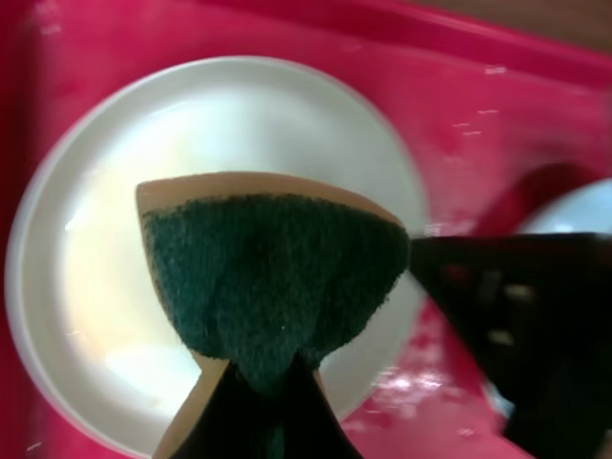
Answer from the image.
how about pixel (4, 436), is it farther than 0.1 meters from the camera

yes

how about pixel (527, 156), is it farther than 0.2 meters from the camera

yes

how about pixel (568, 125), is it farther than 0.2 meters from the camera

yes

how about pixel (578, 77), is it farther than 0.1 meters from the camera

yes

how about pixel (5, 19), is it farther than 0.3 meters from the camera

no

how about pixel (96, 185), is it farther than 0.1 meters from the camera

yes

